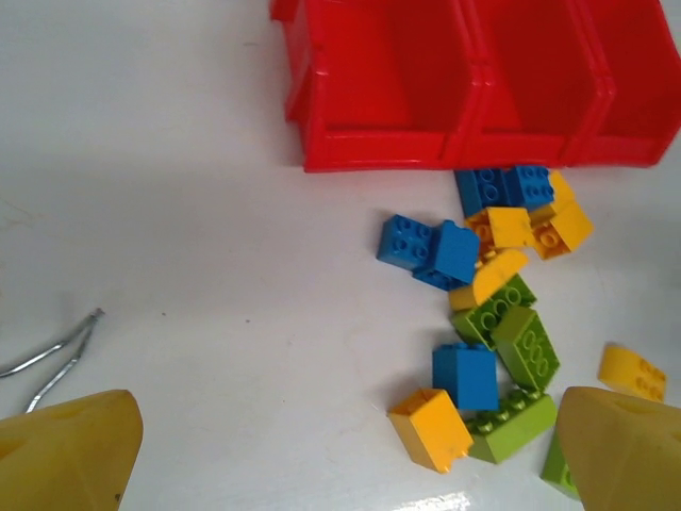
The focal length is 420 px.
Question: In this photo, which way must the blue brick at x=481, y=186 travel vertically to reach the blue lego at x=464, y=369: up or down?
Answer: Down.

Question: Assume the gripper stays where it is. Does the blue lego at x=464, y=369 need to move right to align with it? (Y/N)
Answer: N.

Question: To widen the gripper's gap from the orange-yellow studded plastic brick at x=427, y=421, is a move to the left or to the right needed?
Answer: Left.

